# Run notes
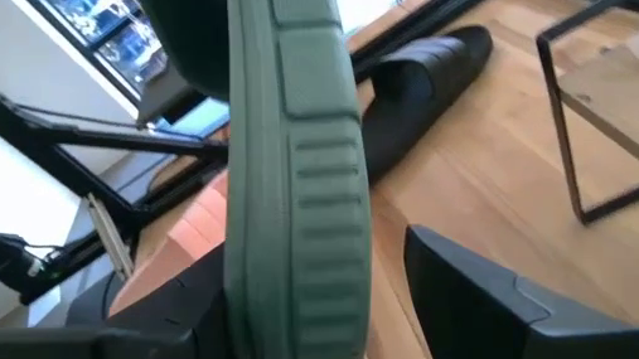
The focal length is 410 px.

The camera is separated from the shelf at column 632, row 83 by 8.1 inches.
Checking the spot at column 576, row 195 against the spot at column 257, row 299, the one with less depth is the spot at column 257, row 299.
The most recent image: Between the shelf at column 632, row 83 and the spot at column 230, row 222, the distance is 8.7 inches.
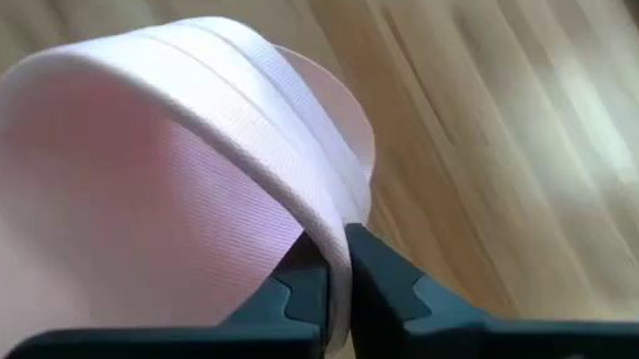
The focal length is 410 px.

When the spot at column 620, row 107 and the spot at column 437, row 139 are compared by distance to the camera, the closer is the spot at column 437, row 139.
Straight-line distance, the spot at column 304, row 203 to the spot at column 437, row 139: 7.5 inches.
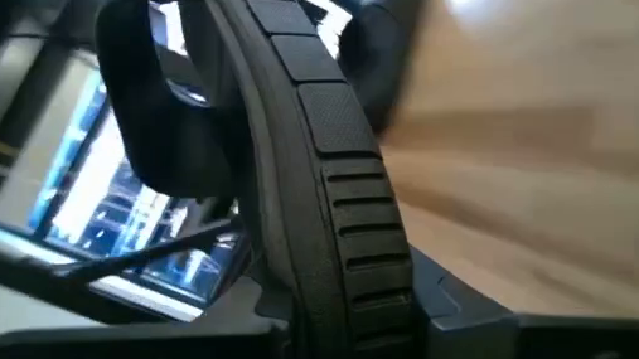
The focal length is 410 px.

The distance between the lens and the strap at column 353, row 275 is 2.8 inches.
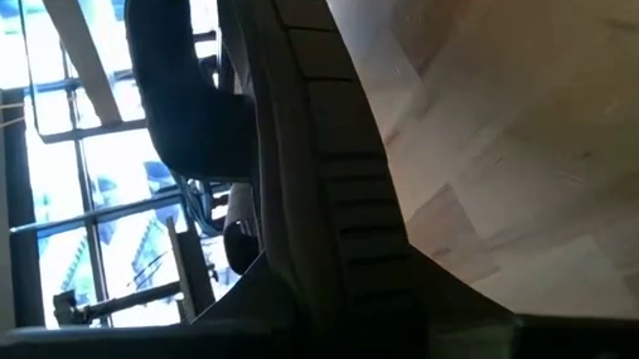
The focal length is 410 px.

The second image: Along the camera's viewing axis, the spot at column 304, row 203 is 3.2 inches out.
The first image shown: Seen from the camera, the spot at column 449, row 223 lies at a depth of 15.4 inches.
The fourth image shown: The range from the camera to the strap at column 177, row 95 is 6.8 inches.
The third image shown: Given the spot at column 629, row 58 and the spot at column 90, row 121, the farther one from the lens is the spot at column 90, row 121.
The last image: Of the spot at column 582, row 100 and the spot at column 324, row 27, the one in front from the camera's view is the spot at column 324, row 27.
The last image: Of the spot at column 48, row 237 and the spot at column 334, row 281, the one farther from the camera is the spot at column 48, row 237.
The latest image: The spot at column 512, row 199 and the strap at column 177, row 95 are 5.6 inches apart.
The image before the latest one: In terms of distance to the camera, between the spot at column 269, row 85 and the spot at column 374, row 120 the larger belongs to the spot at column 374, row 120.
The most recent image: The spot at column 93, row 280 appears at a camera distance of 123.5 inches.
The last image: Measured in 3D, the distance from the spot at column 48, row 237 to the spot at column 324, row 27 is 148.2 inches.
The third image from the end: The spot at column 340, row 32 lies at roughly 9.6 inches from the camera.
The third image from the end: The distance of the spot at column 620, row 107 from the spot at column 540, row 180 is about 4.1 inches.
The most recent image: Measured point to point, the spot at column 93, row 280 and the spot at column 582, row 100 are 143.1 inches apart.
